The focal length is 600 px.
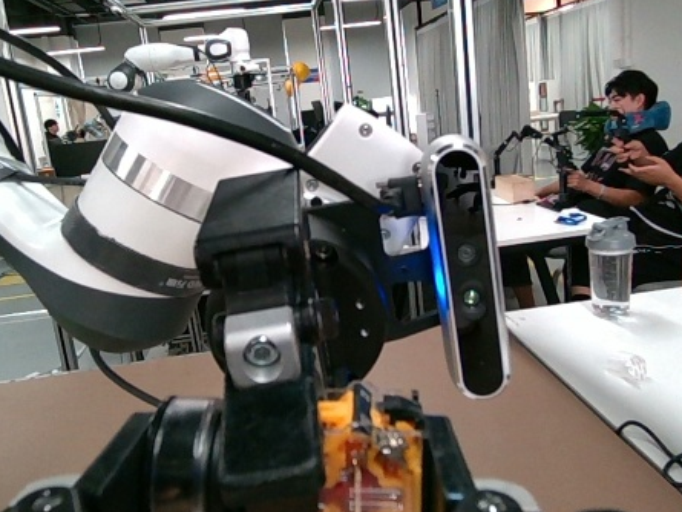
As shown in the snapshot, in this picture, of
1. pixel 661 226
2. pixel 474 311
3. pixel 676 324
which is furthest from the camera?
pixel 661 226

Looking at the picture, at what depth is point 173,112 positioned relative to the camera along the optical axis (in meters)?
0.181

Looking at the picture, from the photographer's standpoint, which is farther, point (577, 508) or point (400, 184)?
point (577, 508)

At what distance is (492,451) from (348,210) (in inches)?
27.23

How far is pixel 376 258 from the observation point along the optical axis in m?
0.242

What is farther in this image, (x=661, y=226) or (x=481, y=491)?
(x=661, y=226)

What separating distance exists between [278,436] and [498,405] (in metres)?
0.893

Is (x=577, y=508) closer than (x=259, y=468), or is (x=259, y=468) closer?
(x=259, y=468)

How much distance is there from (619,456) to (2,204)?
78.4cm

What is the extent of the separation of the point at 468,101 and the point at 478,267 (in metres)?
1.063

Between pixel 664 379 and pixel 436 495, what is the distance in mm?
1002

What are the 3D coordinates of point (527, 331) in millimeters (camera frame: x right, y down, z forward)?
(380, 153, 1218)

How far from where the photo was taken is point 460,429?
0.895m

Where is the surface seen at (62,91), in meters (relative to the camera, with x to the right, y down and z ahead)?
(-0.087, -0.052, 0.182)

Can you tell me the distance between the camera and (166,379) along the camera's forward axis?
116.8cm

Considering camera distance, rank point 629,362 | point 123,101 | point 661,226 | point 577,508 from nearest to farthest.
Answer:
point 123,101
point 577,508
point 629,362
point 661,226

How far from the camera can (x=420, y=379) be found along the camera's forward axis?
105.7cm

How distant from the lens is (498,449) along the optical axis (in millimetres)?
834

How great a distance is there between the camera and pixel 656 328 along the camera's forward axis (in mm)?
1164

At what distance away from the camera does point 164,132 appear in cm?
26.7

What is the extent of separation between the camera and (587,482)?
0.752 meters

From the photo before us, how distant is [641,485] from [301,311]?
0.751 metres

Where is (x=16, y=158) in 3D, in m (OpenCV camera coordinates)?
(-0.203, -0.061, 0.363)
